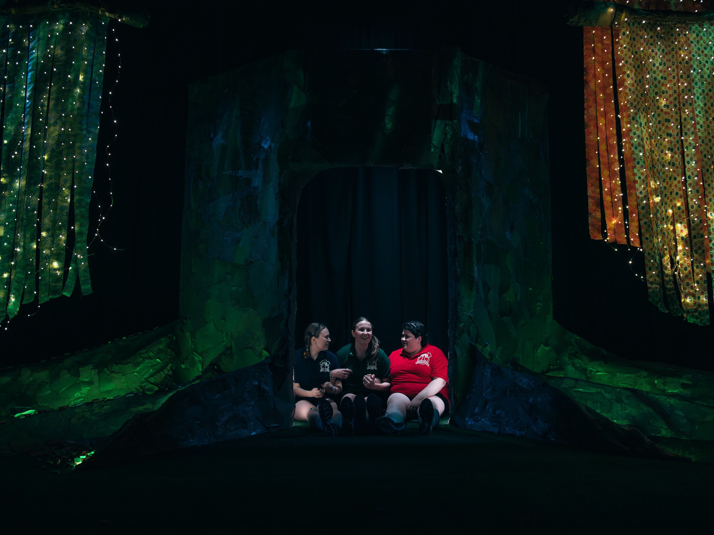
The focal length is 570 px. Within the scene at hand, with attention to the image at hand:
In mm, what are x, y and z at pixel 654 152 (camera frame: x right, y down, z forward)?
(2230, -864, 4277)

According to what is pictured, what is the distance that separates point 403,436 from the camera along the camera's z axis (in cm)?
367

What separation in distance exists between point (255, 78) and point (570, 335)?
3.18 m

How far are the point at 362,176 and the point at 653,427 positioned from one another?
3.38 m

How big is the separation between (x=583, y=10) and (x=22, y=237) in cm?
433

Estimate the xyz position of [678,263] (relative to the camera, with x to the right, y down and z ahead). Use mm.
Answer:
(2366, -30, 4196)

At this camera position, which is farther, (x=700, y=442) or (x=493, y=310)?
(x=493, y=310)

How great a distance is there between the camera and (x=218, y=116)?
173 inches

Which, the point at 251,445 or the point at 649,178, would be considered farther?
the point at 649,178

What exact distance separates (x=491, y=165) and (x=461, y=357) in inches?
57.6

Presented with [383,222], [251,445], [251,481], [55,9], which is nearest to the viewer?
[251,481]

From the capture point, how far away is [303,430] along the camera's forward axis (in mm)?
3907

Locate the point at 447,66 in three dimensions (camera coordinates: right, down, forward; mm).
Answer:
(657, -1467, 4146)

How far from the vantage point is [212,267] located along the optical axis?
169 inches

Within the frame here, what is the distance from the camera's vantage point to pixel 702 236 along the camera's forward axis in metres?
4.17

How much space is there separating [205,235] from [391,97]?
174cm

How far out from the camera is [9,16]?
4.04 m

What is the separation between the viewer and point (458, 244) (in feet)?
14.0

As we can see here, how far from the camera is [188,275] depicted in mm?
4415

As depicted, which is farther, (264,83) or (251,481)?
(264,83)

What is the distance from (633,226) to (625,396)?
1.29 metres

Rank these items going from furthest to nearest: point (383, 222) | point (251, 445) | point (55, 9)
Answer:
point (383, 222) > point (55, 9) > point (251, 445)

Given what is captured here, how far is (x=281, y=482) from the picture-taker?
7.83 feet
